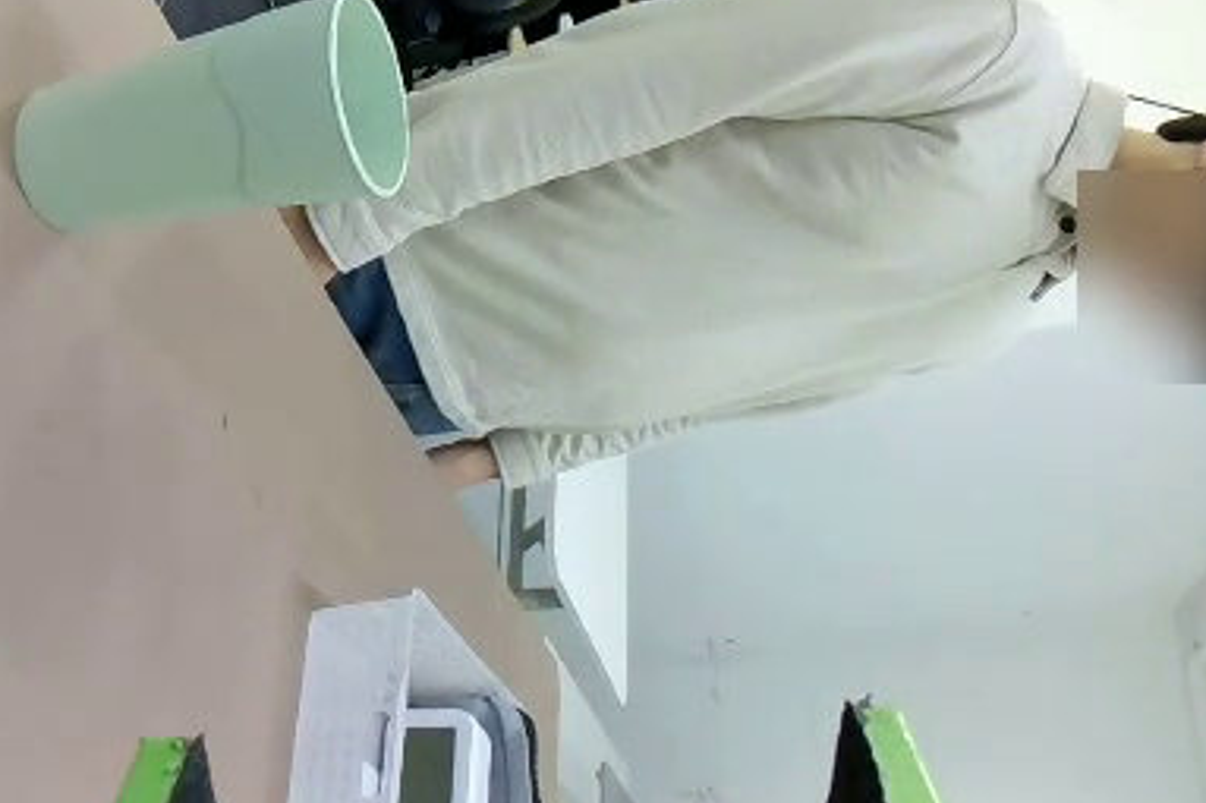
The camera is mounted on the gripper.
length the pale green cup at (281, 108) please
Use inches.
7
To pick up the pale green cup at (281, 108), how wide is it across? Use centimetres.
7
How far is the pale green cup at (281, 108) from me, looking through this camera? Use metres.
0.42
